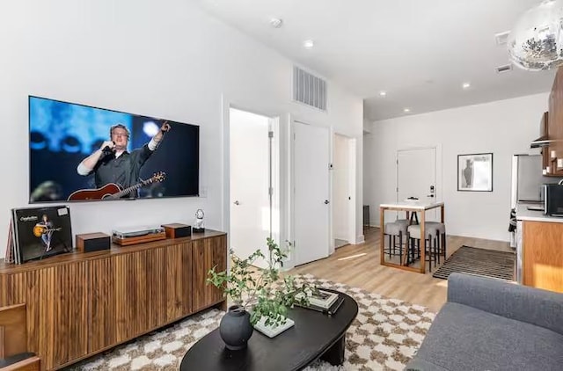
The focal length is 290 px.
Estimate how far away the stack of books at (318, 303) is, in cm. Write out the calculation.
Endpoints: (298, 306), (344, 299)
True size ≈ 30.0 cm
Apparent size = √((344 - 298)² + (306 - 299)²) = 47 px
Distance from the camera = focal length · true size / apparent size = 290 · 30.0 / 47 = 185.1 cm
